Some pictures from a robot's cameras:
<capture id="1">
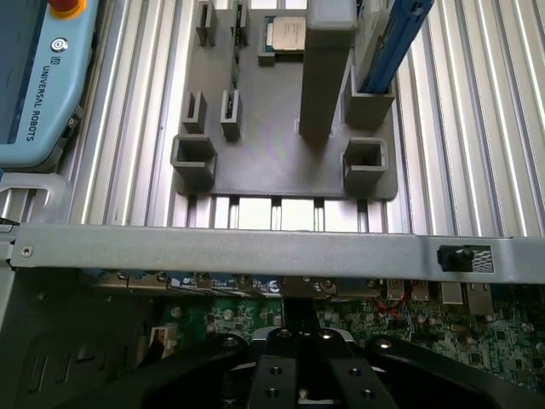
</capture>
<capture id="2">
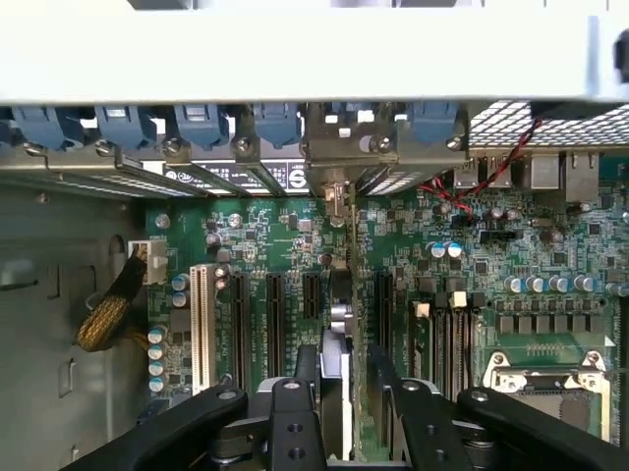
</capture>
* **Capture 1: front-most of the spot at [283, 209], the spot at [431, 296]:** the spot at [431, 296]
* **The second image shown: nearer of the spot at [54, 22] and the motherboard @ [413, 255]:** the spot at [54, 22]
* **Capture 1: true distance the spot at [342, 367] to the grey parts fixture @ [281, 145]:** 25.8 cm
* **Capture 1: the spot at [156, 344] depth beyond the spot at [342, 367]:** 13.0 cm
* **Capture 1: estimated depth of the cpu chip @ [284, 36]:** 34.6 cm
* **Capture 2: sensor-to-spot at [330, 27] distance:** 7.0 cm
